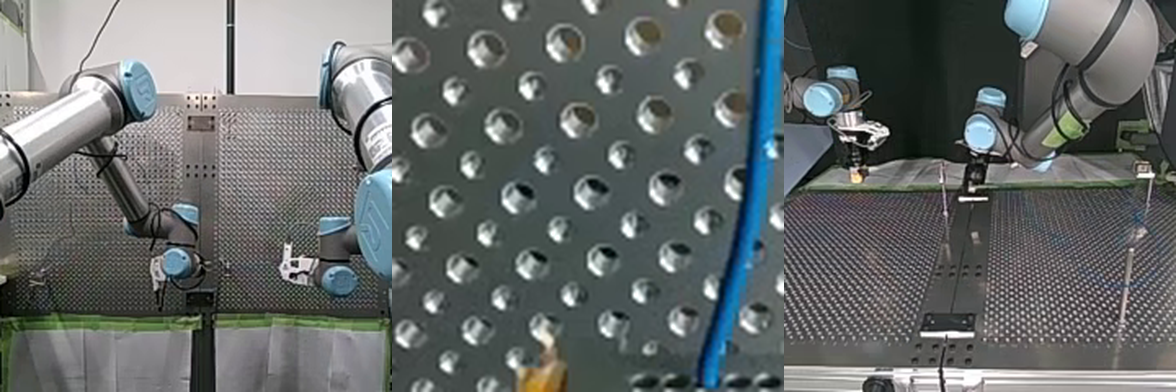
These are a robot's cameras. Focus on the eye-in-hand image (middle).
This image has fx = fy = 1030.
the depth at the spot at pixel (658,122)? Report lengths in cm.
26.8 cm
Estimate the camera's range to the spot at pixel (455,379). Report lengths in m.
0.309 m
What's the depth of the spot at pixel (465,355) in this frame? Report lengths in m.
0.305 m
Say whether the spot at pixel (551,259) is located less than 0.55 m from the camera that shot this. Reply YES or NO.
YES
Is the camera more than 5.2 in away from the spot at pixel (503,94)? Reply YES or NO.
YES
